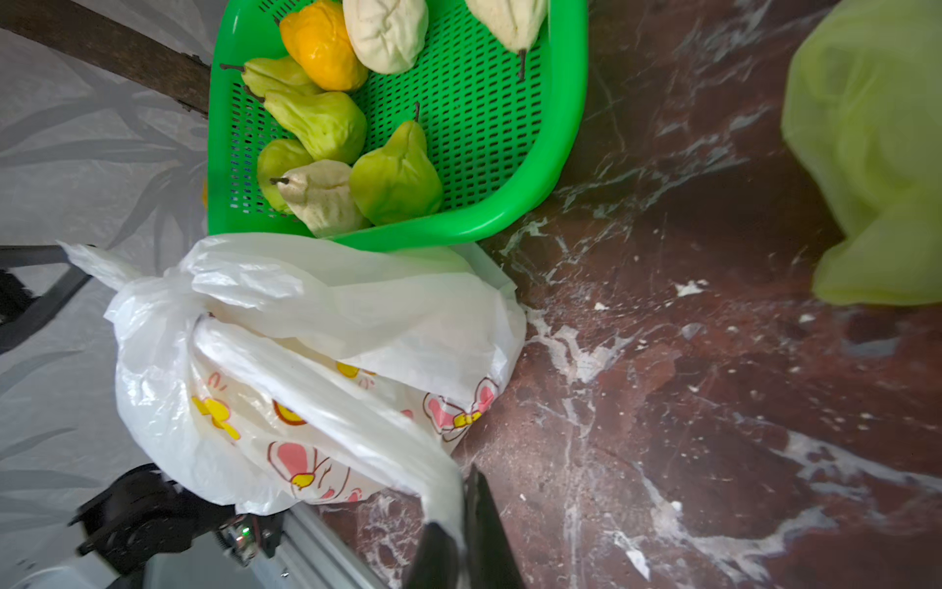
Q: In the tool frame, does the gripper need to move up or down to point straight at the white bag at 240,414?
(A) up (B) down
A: (B) down
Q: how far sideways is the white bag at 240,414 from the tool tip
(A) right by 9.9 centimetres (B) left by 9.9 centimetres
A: (B) left by 9.9 centimetres
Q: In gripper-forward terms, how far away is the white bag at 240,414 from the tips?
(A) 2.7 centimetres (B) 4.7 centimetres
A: (B) 4.7 centimetres
